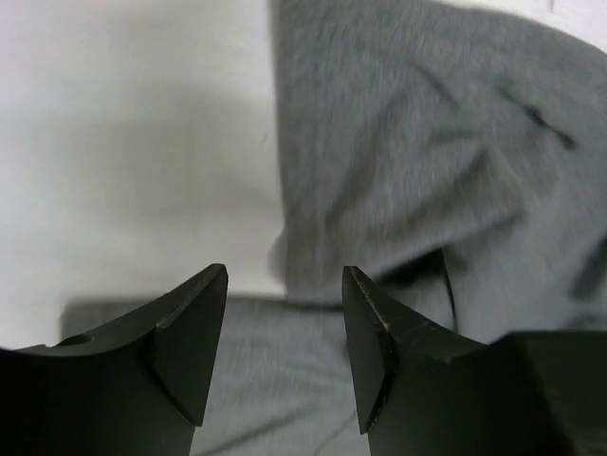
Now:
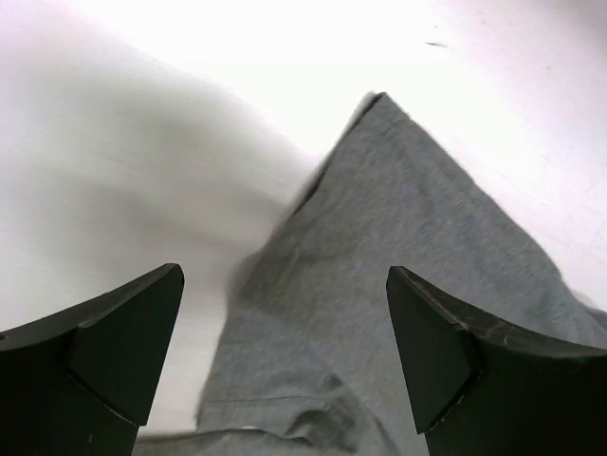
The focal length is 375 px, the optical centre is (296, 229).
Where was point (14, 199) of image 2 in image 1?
out of view
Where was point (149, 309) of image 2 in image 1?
on the gripper
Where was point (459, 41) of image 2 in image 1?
out of view
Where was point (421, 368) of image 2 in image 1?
on the gripper
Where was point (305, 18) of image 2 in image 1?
out of view
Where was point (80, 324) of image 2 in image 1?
on the gripper
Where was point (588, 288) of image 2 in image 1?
out of view
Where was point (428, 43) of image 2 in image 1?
out of view
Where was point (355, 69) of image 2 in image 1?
out of view
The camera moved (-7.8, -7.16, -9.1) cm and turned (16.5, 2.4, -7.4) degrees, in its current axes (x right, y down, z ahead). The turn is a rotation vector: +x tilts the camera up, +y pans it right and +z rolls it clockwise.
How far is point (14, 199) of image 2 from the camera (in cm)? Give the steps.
In image 1: out of view, so can't triangulate
Depth by eye: about 18.4 cm
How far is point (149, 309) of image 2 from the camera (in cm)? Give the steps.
In image 1: it moves with the camera, so can't triangulate
Depth by eye: about 12.0 cm
